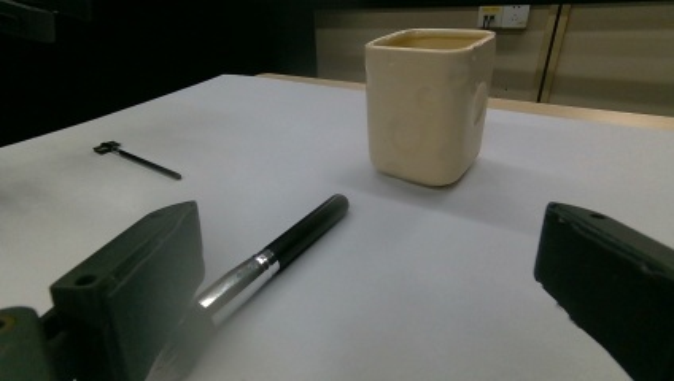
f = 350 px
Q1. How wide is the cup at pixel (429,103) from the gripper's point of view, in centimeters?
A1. 9.5 centimeters

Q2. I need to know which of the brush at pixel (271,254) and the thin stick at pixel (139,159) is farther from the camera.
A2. the thin stick

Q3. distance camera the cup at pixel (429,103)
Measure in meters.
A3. 0.239 meters

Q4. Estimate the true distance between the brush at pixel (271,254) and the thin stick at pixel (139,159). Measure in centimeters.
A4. 24.7 centimeters

